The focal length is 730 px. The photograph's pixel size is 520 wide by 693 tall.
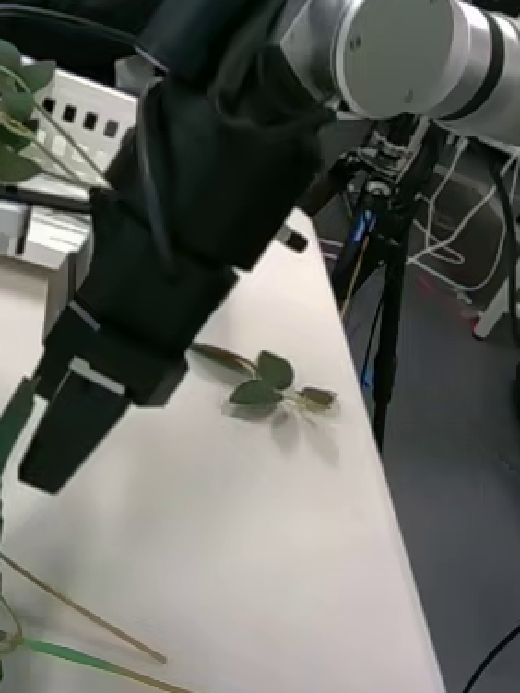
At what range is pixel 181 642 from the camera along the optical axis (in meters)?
0.43

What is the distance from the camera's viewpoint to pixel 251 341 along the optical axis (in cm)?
70.9

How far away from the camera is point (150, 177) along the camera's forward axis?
302 mm

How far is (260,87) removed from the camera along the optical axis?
0.30 m

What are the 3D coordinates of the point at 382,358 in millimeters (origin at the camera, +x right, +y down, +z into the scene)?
(258, 22, 1546)

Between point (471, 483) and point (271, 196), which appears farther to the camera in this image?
point (471, 483)

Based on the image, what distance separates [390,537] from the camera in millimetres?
567

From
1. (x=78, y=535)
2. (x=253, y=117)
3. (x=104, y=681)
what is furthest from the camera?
(x=78, y=535)

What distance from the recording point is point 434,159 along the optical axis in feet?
3.96

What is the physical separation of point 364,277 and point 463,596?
0.88m

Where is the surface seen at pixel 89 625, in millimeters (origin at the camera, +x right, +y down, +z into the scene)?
(-93, 151, 411)

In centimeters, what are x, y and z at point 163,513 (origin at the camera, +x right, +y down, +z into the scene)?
(-6.4, 10.9, 49.3)

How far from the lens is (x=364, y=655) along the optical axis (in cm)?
47.2

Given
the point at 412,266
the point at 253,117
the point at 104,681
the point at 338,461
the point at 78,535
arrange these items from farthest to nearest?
the point at 412,266, the point at 338,461, the point at 78,535, the point at 104,681, the point at 253,117

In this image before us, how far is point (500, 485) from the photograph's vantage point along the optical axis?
2.10 m

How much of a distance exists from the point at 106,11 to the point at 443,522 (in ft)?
4.74

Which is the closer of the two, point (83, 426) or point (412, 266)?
point (83, 426)

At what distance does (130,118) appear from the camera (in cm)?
82.2

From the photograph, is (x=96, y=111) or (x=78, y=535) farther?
(x=96, y=111)

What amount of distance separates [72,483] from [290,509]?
0.527 ft

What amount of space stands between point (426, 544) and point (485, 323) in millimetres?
1294

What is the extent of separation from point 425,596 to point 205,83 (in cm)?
156.9

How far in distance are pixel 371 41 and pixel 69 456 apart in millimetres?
221
